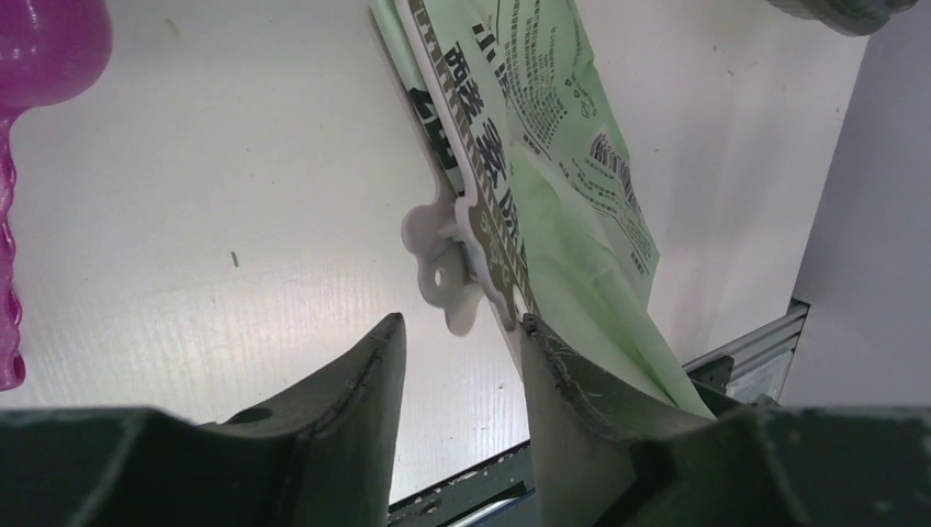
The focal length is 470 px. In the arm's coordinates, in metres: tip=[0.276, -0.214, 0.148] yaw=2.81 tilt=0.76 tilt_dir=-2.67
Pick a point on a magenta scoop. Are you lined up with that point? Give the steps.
Magenta scoop: at (56, 33)
Spot straight below the gripper: (323, 223)
Offset right in the picture ≈ -0.089 m
Offset up in the picture ≈ 0.086 m
Picture right, in the arm's axes = (cos(yaw), sin(yaw)) = (cos(2.81), sin(2.81)) = (-0.946, 0.326)
Picture up, in the arm's axes = (-sin(yaw), cos(yaw)) = (-0.326, -0.946)
Move = offset right × picture right + offset up × picture up = -0.089 × (-0.946, 0.326) + 0.086 × (-0.326, -0.946) = (0.056, -0.110) m
New position = tip + move = (0.276, -0.214) + (0.056, -0.110) = (0.332, -0.324) m
Distance to move = √(0.056² + (-0.110)²) = 0.123 m
Lined up (within 0.02 m)? 0.123 ≥ 0.02, so no
